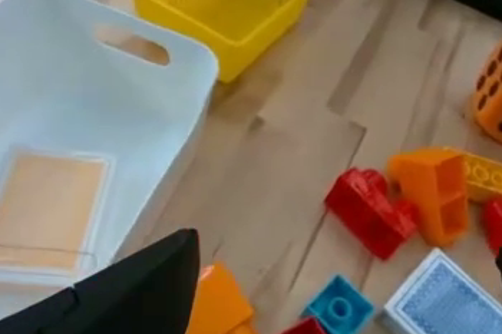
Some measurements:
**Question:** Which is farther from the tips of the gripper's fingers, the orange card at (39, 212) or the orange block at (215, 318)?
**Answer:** orange card

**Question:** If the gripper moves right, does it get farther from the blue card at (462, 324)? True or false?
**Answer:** False

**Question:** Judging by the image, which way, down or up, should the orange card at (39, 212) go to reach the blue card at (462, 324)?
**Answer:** down

